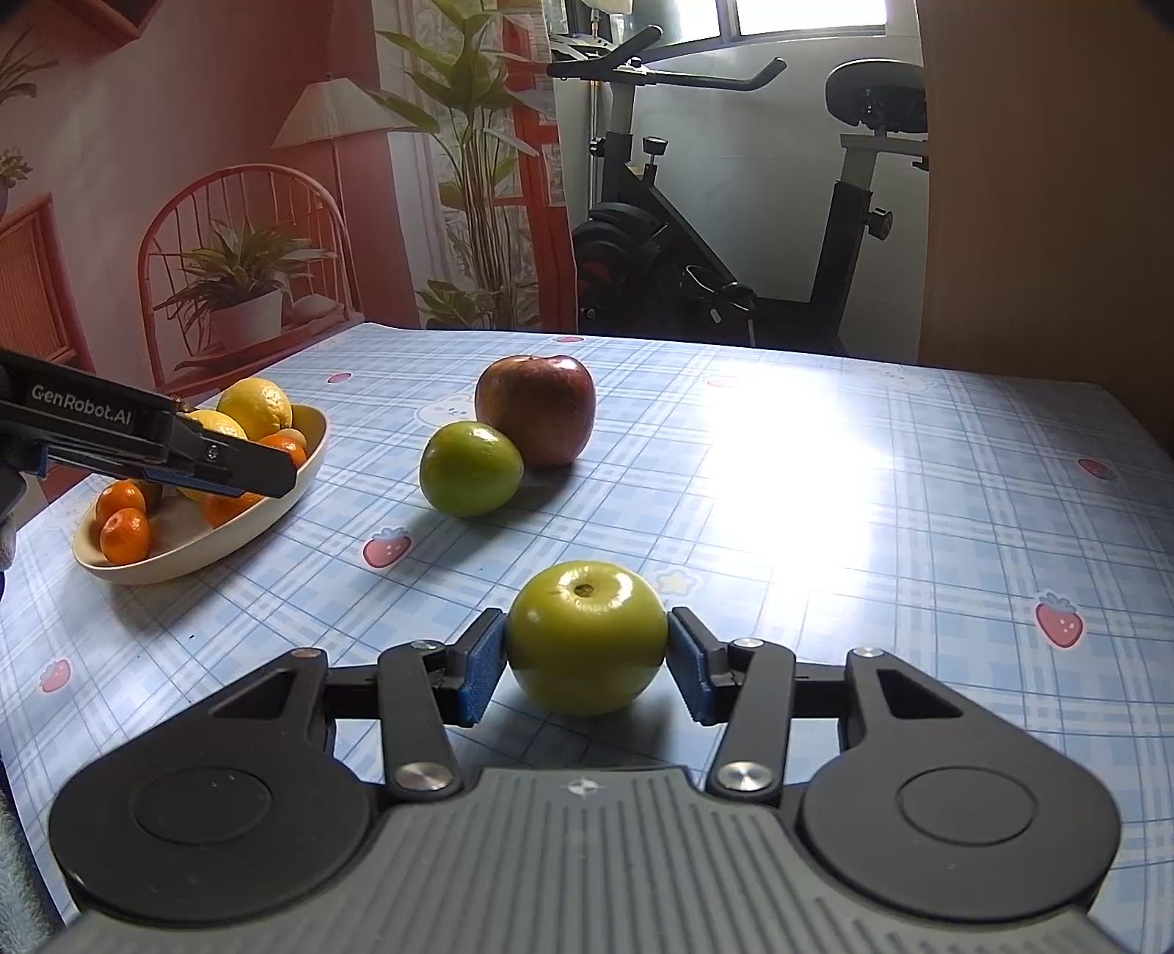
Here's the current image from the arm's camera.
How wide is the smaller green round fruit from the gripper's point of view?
48 millimeters.
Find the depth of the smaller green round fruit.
247 millimeters.
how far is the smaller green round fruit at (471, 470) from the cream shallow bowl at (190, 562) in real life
155 millimeters.
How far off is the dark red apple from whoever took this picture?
267 millimeters.
